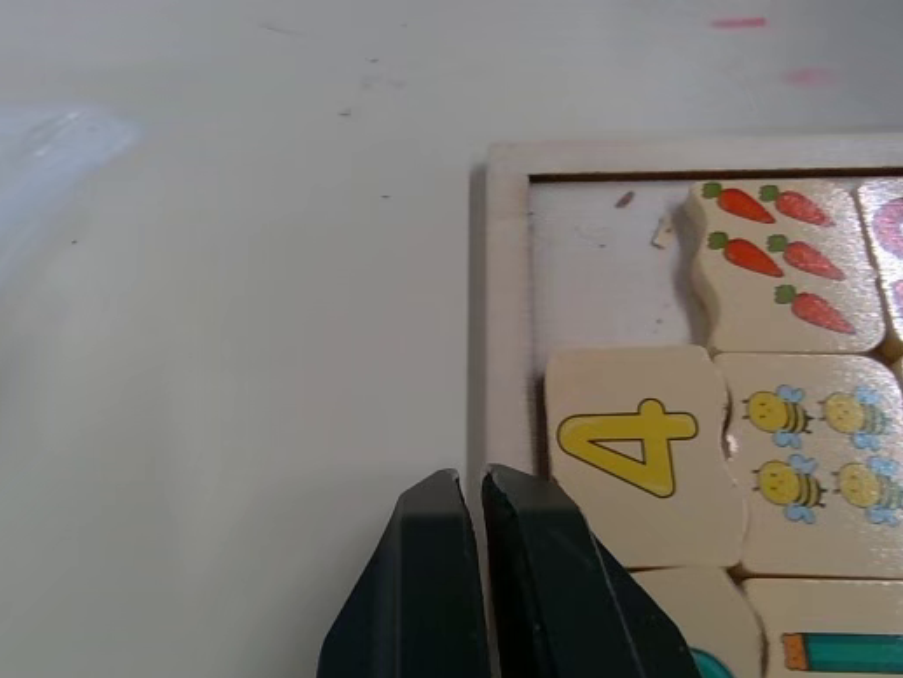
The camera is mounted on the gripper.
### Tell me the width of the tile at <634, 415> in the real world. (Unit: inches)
1.0 inches

